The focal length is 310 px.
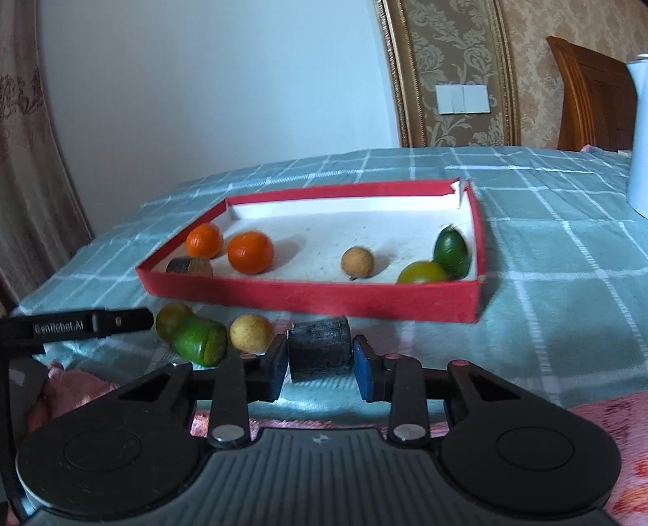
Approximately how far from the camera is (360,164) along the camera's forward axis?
0.57m

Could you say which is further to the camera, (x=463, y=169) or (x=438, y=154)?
(x=438, y=154)

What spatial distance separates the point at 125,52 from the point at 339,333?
3.925 feet

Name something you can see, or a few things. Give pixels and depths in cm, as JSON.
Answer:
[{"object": "dark green fruit", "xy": [450, 251], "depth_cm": 21.3}, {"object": "yellow-green fruit", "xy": [170, 319], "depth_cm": 20.5}, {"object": "tan round fruit", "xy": [357, 262], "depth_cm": 24.2}, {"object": "cut green fruit", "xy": [198, 340], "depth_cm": 18.2}, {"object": "red box", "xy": [314, 300], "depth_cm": 21.3}]

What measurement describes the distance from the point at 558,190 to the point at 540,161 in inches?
6.32

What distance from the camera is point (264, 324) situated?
0.643 feet

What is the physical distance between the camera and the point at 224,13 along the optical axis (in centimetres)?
69.3

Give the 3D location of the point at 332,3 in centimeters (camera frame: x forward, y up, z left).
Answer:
(69.1, 78.9, -3.0)

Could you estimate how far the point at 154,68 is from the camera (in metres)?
0.77

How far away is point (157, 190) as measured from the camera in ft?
3.25

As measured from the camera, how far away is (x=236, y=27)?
2.375 ft

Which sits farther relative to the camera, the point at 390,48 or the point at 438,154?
the point at 390,48

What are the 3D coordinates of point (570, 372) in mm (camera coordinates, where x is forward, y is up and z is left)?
(130, -64, -146)

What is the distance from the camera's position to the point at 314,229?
1.139ft

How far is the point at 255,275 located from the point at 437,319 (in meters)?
0.17

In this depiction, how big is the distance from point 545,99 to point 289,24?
907 mm

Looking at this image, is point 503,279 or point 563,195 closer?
point 503,279

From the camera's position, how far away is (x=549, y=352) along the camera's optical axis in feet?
0.49
